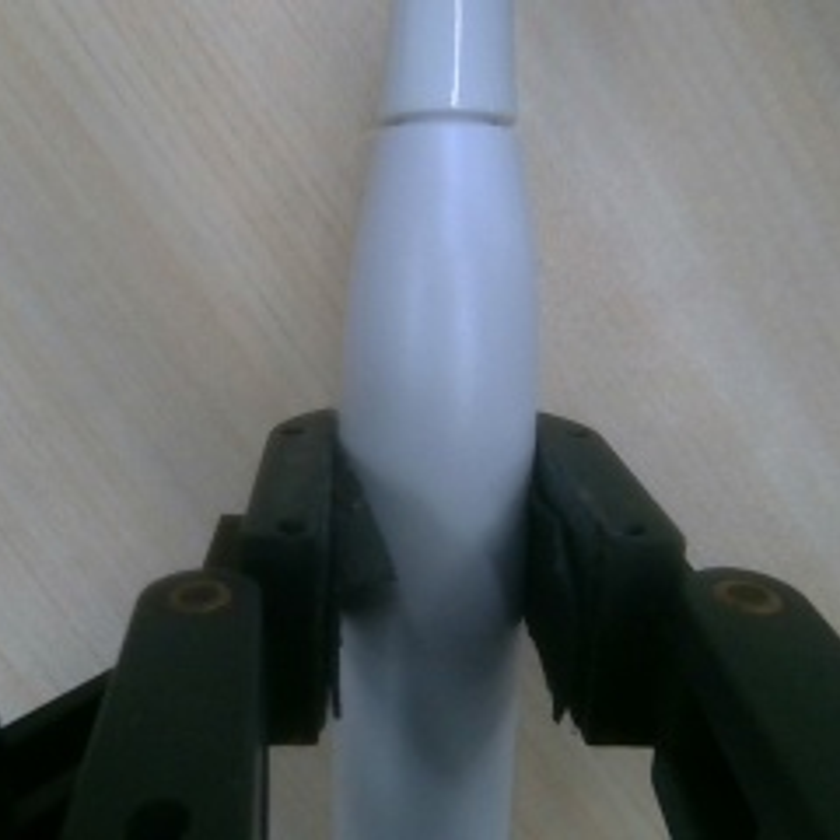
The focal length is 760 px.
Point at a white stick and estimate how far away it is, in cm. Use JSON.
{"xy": [442, 316], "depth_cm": 8.5}
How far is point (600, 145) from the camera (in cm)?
11.7
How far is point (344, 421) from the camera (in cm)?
9.2
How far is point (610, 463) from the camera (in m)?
0.087
